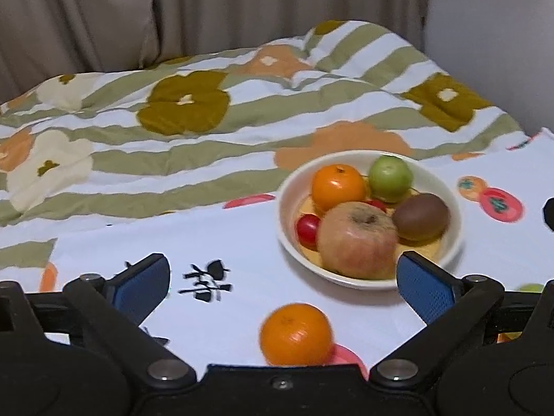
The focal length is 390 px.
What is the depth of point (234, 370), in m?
0.062
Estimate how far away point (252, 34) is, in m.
1.383
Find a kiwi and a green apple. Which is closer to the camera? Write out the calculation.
Kiwi: at (423, 218), depth ~ 36.8 cm
Green apple: at (391, 178), depth ~ 41.1 cm
Comparison: 36.8 < 41.1
Answer: kiwi
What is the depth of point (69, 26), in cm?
115.9
